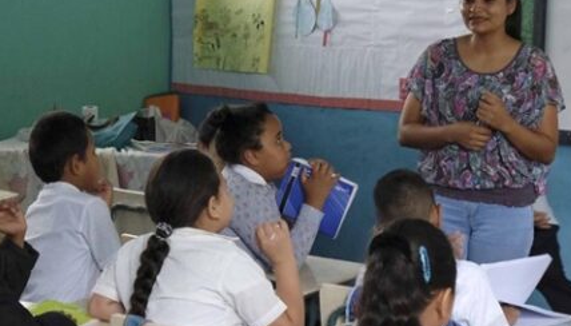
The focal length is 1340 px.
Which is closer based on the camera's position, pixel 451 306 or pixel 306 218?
pixel 451 306

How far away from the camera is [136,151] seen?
6.27 m

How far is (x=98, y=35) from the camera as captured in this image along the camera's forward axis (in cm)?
682

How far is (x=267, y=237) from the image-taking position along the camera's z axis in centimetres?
300

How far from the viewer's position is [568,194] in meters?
5.26

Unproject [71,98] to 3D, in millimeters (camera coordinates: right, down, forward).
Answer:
(-1078, -326, 6765)

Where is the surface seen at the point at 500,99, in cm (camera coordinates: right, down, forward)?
(61, -18, 379)

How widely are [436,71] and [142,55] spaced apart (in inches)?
129

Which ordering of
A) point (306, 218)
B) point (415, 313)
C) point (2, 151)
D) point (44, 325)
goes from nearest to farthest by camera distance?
point (415, 313) < point (44, 325) < point (306, 218) < point (2, 151)

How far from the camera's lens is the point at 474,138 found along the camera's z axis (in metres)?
3.79

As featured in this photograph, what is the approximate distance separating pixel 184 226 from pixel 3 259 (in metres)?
0.46

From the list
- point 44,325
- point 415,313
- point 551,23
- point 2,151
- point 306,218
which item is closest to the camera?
point 415,313

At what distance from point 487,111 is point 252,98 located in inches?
119

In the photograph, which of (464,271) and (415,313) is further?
(464,271)

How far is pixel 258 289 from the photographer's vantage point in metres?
2.89

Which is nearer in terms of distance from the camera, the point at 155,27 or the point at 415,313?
the point at 415,313

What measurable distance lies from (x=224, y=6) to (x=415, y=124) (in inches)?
116

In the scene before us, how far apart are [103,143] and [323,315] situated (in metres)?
3.43

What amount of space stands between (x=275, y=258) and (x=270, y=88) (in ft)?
11.9

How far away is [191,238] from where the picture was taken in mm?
2947

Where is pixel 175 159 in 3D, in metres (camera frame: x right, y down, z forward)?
(-0.25, -0.01, 3.03)

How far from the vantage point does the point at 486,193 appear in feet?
12.6

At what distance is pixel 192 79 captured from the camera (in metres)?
7.02
